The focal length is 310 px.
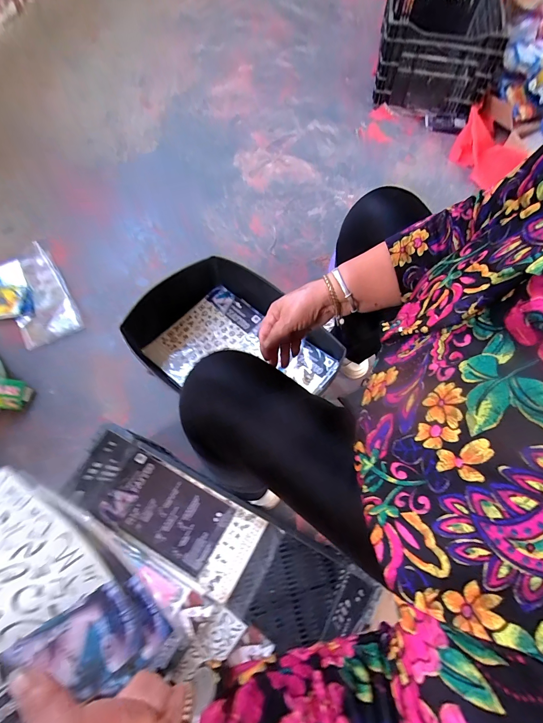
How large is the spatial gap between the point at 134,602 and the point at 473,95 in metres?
1.776

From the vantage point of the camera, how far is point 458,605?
132 millimetres

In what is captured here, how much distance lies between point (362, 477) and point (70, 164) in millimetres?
1346

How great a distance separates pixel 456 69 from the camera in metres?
1.182

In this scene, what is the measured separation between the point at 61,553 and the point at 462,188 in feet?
4.947

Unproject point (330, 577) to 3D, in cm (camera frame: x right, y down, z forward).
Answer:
(13.6, 48.9, 64.2)

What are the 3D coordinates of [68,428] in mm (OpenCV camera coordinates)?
(-512, 182, 832)

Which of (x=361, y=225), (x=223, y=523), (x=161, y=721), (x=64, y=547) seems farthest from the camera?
(x=223, y=523)

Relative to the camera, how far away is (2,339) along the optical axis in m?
0.955

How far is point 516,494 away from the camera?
0.141 metres

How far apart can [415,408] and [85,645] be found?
0.304m

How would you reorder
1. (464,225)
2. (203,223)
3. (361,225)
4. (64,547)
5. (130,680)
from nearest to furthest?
(130,680)
(64,547)
(464,225)
(361,225)
(203,223)

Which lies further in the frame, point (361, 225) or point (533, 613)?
point (361, 225)

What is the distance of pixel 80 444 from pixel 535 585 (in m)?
0.922

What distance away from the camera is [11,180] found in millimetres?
1250

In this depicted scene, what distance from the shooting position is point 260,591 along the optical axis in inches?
24.99

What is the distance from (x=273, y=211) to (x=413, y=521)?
3.714ft

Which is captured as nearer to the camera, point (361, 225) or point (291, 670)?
point (291, 670)

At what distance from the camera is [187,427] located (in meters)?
0.396

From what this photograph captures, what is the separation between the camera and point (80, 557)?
27.5 centimetres

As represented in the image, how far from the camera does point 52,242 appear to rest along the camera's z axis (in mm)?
1109

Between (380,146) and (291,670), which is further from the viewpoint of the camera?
(380,146)

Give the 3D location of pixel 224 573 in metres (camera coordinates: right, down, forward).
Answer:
(-0.097, 0.467, 0.641)
